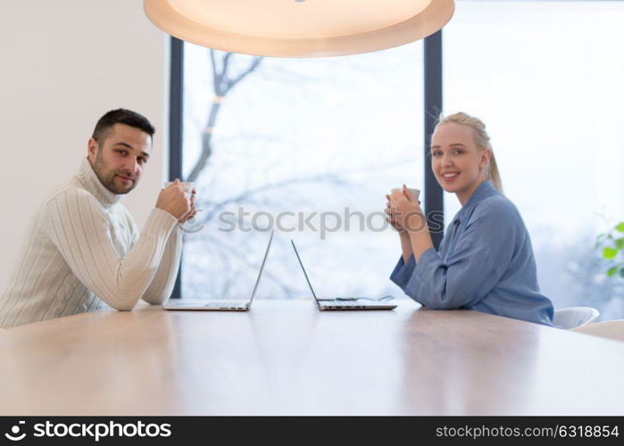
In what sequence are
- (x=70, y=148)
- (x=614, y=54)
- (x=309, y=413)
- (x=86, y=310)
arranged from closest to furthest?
(x=309, y=413)
(x=86, y=310)
(x=70, y=148)
(x=614, y=54)

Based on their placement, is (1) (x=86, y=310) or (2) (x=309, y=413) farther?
(1) (x=86, y=310)

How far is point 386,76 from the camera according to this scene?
3.55 metres

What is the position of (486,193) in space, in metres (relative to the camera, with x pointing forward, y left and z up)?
(1.90, -0.56, 0.10)

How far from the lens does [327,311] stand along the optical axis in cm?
161

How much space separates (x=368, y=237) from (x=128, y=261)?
2.09 meters

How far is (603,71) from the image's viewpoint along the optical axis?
3.76 metres

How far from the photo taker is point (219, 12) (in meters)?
1.40

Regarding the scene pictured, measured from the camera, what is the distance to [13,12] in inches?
127

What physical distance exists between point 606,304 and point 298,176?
2.11 metres

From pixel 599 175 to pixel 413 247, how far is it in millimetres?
2447

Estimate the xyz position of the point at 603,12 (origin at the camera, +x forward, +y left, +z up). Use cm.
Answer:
(362, -178, 129)

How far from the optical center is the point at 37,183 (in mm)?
3180

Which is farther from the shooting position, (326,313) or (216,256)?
(216,256)

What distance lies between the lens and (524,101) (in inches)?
144

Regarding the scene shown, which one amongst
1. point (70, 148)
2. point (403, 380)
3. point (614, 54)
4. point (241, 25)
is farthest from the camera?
point (614, 54)

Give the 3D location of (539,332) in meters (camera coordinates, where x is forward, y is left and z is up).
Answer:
(1.08, -0.42, -0.20)

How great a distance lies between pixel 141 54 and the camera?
10.7 ft

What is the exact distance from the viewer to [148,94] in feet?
10.6

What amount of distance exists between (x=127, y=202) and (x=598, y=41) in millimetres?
3080

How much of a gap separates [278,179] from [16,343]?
2631 millimetres

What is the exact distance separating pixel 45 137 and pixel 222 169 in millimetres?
968

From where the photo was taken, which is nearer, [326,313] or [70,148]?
[326,313]
